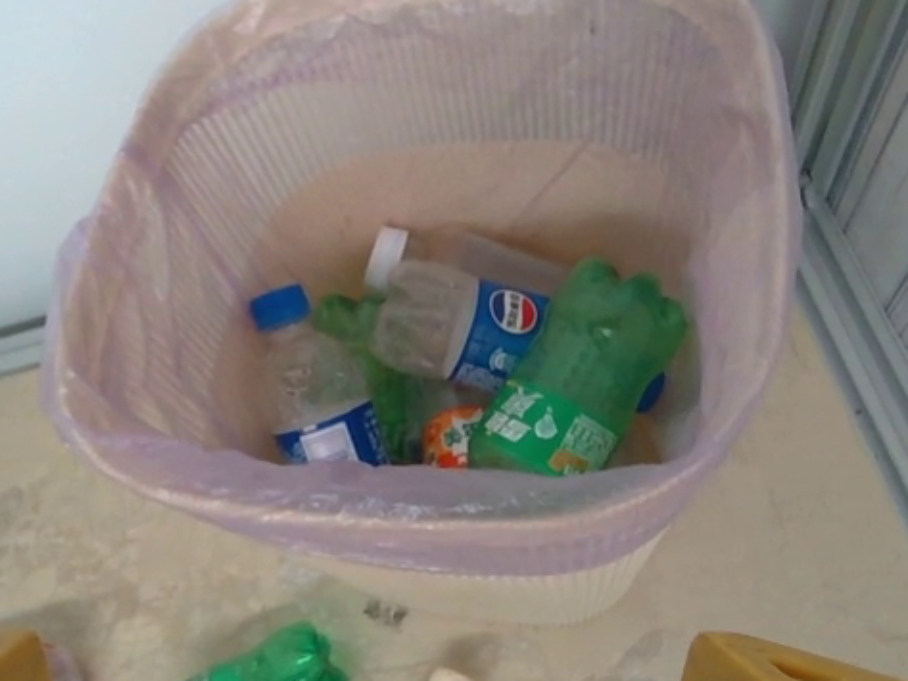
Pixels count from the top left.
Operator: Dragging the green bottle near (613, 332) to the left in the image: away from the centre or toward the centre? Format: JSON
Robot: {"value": "toward the centre"}
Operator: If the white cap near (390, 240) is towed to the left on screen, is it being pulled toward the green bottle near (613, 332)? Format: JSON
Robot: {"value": "no"}
